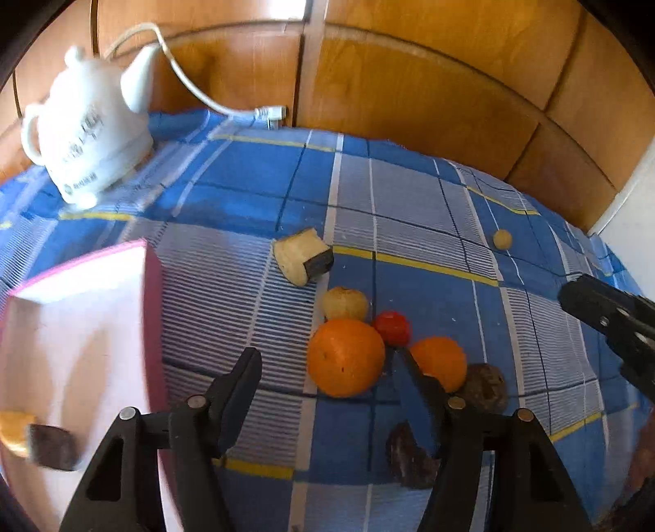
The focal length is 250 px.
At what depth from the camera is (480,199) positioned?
0.282 metres

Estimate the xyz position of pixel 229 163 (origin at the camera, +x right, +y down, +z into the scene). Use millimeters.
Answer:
(-101, -130, 231)

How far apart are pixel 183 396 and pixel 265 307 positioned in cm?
7.6

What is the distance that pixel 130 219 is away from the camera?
17.1 centimetres

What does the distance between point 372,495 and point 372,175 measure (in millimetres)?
285

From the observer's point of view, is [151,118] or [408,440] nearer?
[408,440]

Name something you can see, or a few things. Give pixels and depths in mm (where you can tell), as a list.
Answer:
- blue plaid cloth [254,176]: 223 mm
- pink box [82,327]
- red fruit [392,327]: 143 mm
- pale round fruit [345,304]: 146 mm
- white electric kettle [88,131]
- brown round fruit [485,387]: 124 mm

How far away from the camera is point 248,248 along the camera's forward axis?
178mm

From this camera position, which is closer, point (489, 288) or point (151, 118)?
point (489, 288)

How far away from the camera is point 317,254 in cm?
15.2

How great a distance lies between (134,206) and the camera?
0.593ft

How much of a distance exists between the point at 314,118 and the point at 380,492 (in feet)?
1.391

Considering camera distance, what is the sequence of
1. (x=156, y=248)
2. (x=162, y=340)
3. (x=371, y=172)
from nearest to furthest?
(x=162, y=340) → (x=156, y=248) → (x=371, y=172)

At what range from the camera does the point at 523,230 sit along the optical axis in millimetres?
271

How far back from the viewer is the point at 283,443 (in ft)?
0.377

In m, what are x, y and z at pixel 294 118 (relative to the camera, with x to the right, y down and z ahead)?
(-0.047, -0.250, 0.317)

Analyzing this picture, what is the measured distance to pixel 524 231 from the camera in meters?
0.271

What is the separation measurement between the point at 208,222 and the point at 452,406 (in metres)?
0.200
